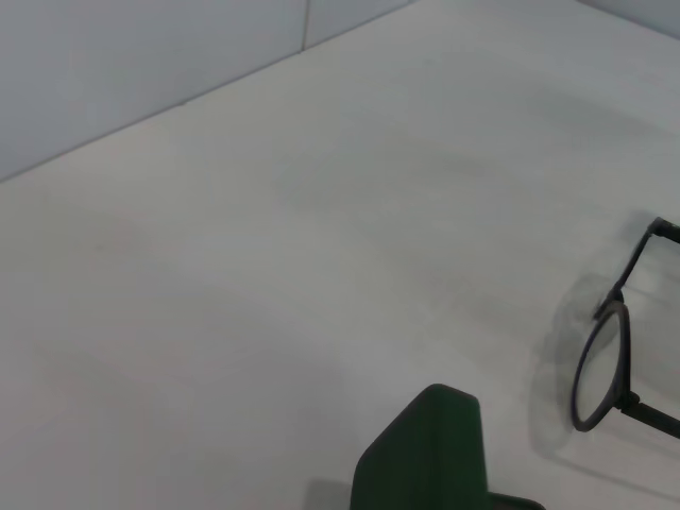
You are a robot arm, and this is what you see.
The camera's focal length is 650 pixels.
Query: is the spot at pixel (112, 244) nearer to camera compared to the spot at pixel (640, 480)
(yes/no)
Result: no
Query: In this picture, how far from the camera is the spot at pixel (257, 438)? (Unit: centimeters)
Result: approximately 27.4 cm
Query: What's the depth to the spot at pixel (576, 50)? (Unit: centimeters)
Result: approximately 64.9 cm
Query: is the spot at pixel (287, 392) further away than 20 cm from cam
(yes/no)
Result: yes
